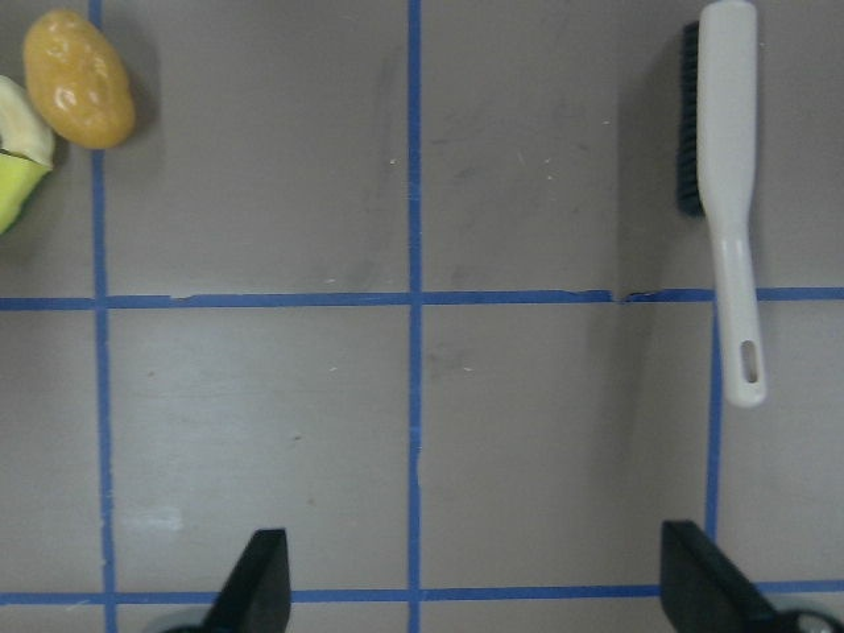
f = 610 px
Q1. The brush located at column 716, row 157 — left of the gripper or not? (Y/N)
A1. N

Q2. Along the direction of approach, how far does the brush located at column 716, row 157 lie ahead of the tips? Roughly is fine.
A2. 11 inches

